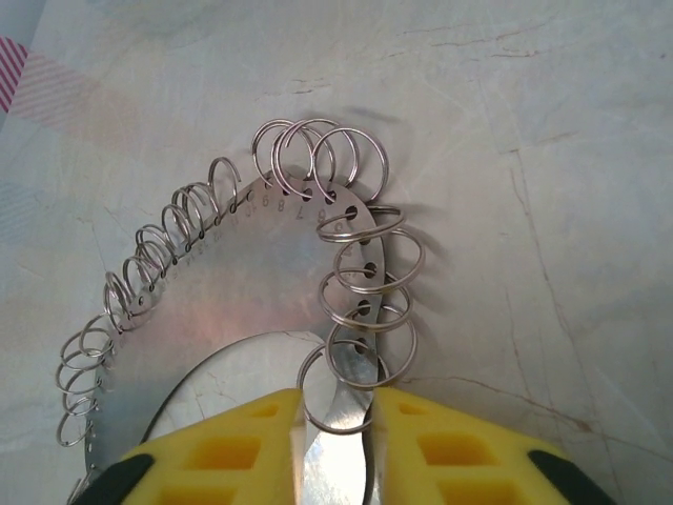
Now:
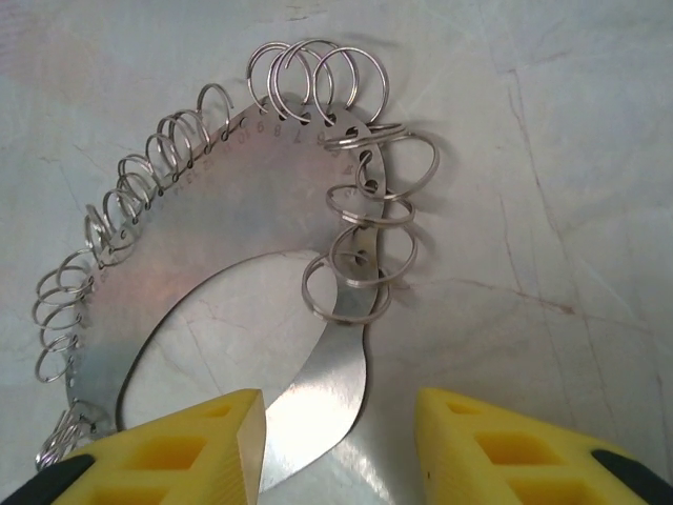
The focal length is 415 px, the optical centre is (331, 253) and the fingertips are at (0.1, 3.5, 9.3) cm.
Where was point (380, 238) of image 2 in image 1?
[380, 324]
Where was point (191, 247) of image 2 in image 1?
[201, 319]
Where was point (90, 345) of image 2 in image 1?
[108, 411]
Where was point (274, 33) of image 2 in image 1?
[282, 105]
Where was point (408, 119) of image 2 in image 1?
[408, 198]
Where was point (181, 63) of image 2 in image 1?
[197, 133]
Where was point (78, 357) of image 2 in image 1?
[97, 421]
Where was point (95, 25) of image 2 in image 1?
[128, 93]
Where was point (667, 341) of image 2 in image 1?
out of view
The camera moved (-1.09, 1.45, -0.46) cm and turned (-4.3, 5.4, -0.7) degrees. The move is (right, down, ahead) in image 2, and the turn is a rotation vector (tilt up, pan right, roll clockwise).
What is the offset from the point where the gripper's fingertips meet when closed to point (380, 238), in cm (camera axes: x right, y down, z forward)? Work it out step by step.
Same point in image 1: (380, 324)
Lens distortion: small
Without the rotation = (380, 324) rotated by (4.3, -5.4, 0.7) degrees = (340, 292)
Shift in y = 292 - 238 = 54 px
Pixels from centre = 292 - 253 = 39 px
Depth = (focal length × move down - pixels from centre × move ahead) / shift = (415 × 1.45 - 39 × (-0.46)) / 54 = (601.75 - (-17.94)) / 54 = 619.69 / 54 = 11.5 cm
Right of the camera = (x - centre x) × depth / focal length = (380 - 331) × 11.5 / 415 = 1.4 cm
Down from the camera = (y - centre y) × depth / focal length = (238 - 253) × 11.5 / 415 = -0.4 cm
Offset = (right, down, depth) - fingertips = (1.4, -0.4, 11.5) - (0.1, 3.5, 9.3) = (1.3, -3.9, 2.2) cm
If I closed now, would that point be between the fingertips? no
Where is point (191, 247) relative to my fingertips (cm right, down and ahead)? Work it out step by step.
Same point in image 1: (201, 319)
Lens distortion: small
Without the rotation = (201, 319) rotated by (4.3, -5.4, 0.7) degrees = (157, 287)
Shift in y = 287 - 247 = 40 px
Pixels from centre = 287 - 253 = 34 px
Depth = (focal length × move down - pixels from centre × move ahead) / shift = (415 × 1.45 - 34 × (-0.46)) / 40 = (601.75 - (-15.64)) / 40 = 617.39 / 40 = 15.4 cm
Right of the camera = (x - centre x) × depth / focal length = (191 - 331) × 15.4 / 415 = -5.2 cm
Down from the camera = (y - centre y) × depth / focal length = (247 - 253) × 15.4 / 415 = -0.2 cm
Offset = (right, down, depth) - fingertips = (-5.2, -0.2, 15.4) - (0.1, 3.5, 9.3) = (-5.3, -3.7, 6.1) cm
If I closed now, would that point be between the fingertips? no
